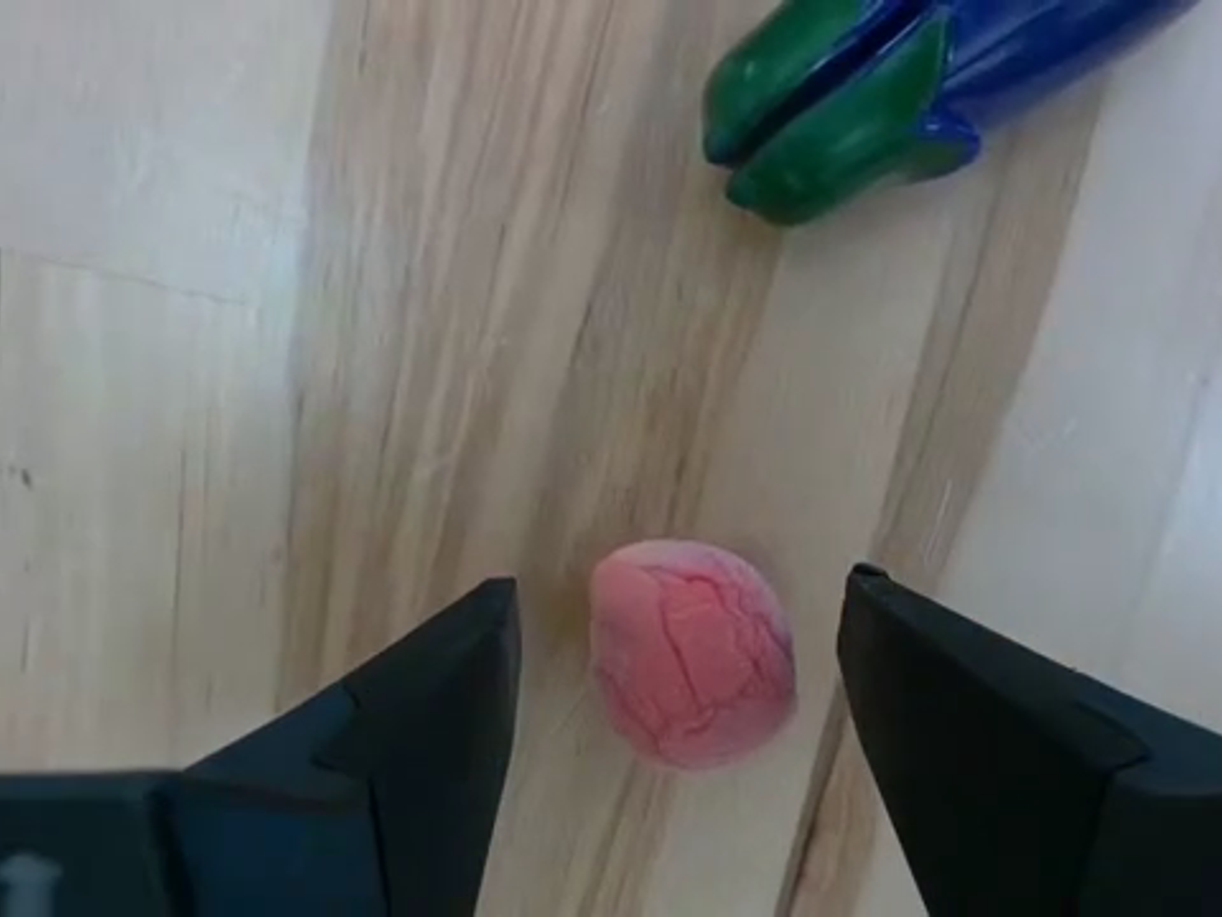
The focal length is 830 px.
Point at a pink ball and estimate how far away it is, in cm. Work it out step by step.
Location: (688, 625)
Edge pixels: (678, 541), (706, 768)
Size in the image = √((706 - 678)² + (768 - 541)²) = 229 px
True size ≈ 3.0 cm
Distance from the camera = focal length × true size / size in the image = 830 × 3.0 / 229 = 10.9 cm
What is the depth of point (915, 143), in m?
0.092
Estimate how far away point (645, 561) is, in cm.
11.1
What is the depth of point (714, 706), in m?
0.106
